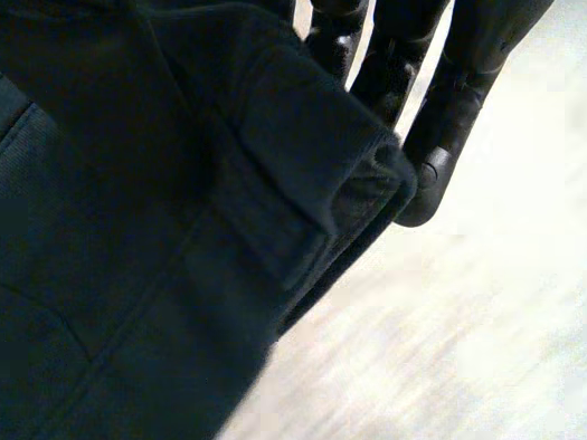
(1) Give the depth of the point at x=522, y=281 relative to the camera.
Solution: The depth is 58 cm.
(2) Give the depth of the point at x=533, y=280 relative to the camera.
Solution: The depth is 58 cm.
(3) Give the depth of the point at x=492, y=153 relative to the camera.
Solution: The depth is 64 cm.
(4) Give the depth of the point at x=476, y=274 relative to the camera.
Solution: The depth is 59 cm.
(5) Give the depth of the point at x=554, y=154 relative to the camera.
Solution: The depth is 63 cm.
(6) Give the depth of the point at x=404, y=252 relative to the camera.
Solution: The depth is 61 cm.
